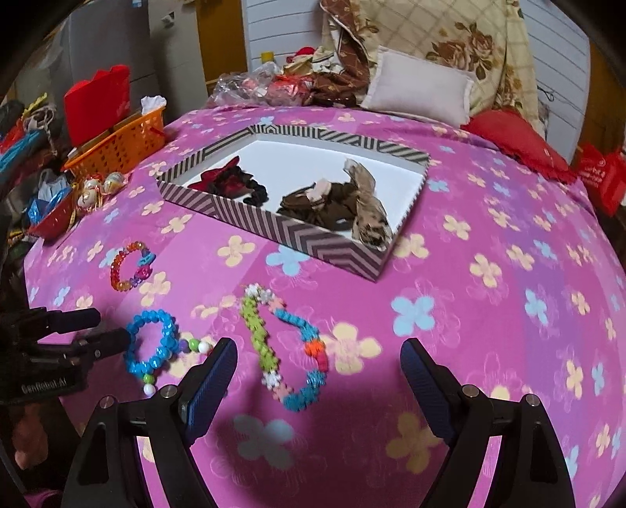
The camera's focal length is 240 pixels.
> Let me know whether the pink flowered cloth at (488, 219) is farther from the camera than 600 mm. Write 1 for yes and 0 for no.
0
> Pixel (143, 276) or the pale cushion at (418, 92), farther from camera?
The pale cushion at (418, 92).
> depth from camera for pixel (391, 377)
141 mm.
